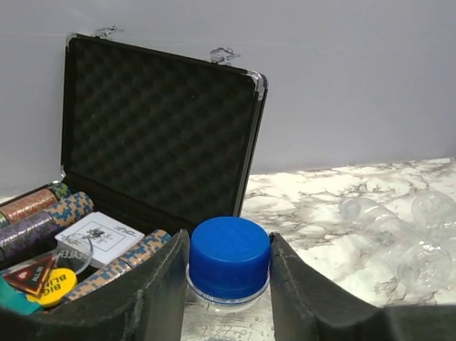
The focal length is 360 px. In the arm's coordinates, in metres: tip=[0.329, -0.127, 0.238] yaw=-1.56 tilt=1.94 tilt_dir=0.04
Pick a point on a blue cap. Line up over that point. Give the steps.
Blue cap: at (229, 240)
Going straight down, the gripper lands at: (228, 244)
Error right in the image: about 0.000 m
Error up in the image: about -0.013 m
Image right, in the arm's axes = (cos(yaw), sin(yaw)) = (cos(-1.56), sin(-1.56)) = (0.011, -1.000)
Image up, in the arm's axes = (-sin(yaw), cos(yaw)) = (1.000, 0.011)
Move = error right * image right + error up * image up = 0.000 * (0.011, -1.000) + (-0.013) * (1.000, 0.011) = (-0.013, 0.000) m
Target = tip + move = (0.329, -0.127) + (-0.013, 0.000) = (0.316, -0.127) m
Distance to move = sqrt((-0.013)^2 + 0.000^2) = 0.013 m
Already lined up (within 0.02 m)? 0.013 < 0.02, so yes
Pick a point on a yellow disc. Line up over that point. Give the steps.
Yellow disc: at (52, 288)
Going straight down, the gripper lands at: (228, 244)
Error right in the image: about -0.179 m
Error up in the image: about 0.160 m (as if seen from straight overhead; perspective puts the point's pixel below the landing spot)
Image right, in the arm's axes = (cos(yaw), sin(yaw)) = (cos(-1.56), sin(-1.56)) = (0.011, -1.000)
Image up, in the arm's axes = (-sin(yaw), cos(yaw)) = (1.000, 0.011)
Move = error right * image right + error up * image up = -0.179 * (0.011, -1.000) + 0.160 * (1.000, 0.011) = (0.158, 0.181) m
Target = tip + move = (0.329, -0.127) + (0.158, 0.181) = (0.487, 0.054) m
Distance to move = sqrt(0.158^2 + 0.181^2) = 0.240 m
Already lined up (within 0.02 m)? 0.240 >= 0.02, so no
